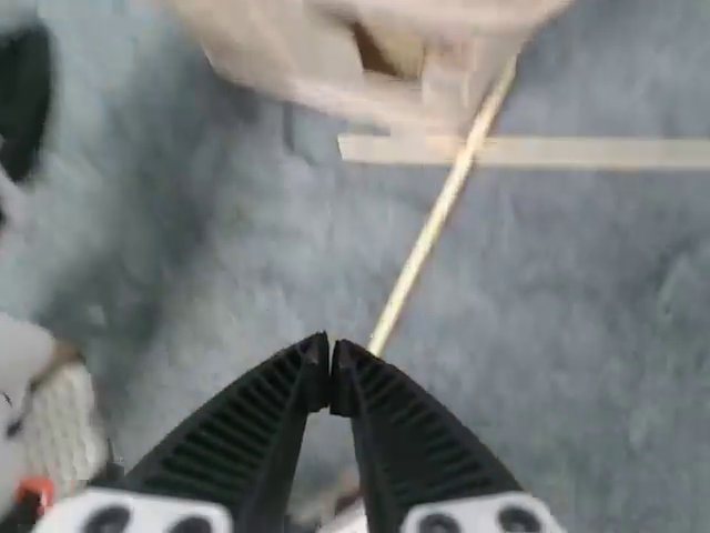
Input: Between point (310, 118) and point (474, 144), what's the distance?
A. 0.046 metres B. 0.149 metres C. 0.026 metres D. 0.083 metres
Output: D.
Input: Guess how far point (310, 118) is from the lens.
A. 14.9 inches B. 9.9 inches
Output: B.
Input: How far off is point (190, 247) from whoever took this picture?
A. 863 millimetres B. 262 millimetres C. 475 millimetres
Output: B.
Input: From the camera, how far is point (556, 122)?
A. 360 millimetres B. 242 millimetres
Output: B.
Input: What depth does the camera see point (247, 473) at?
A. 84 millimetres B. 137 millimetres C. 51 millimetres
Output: A.
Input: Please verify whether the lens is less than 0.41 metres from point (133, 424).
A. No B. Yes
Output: B.
